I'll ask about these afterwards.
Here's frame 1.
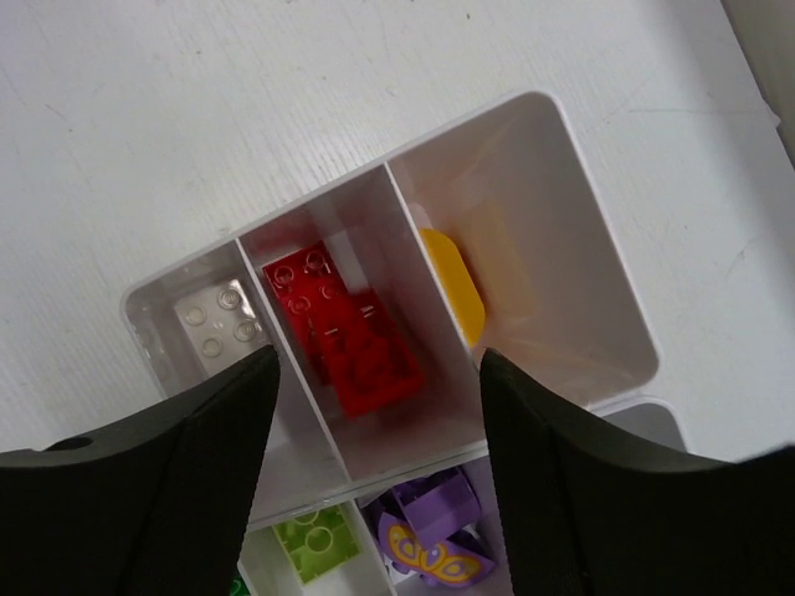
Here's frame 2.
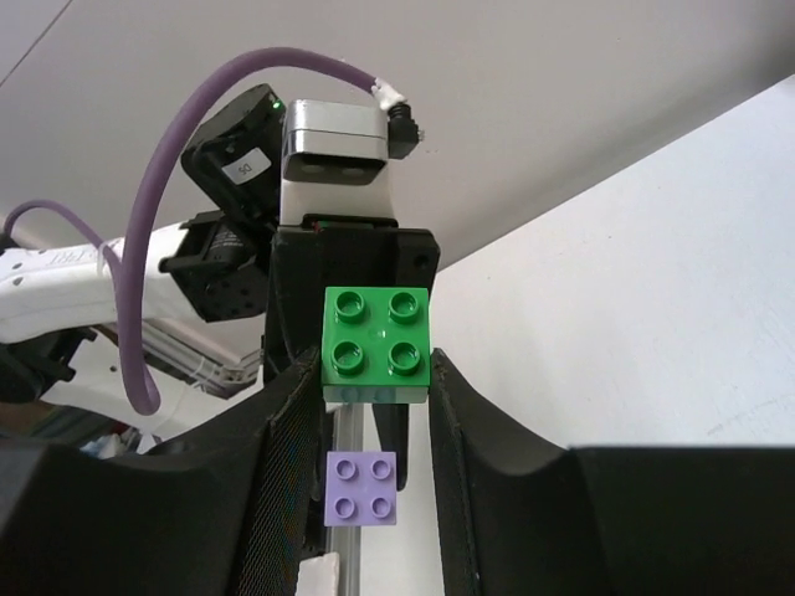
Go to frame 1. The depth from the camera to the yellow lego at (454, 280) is 23 centimetres.
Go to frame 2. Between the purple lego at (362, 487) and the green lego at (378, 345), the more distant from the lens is the purple lego.
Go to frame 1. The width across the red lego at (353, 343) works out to 4 centimetres.
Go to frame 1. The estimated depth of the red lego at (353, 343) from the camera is 21 centimetres.
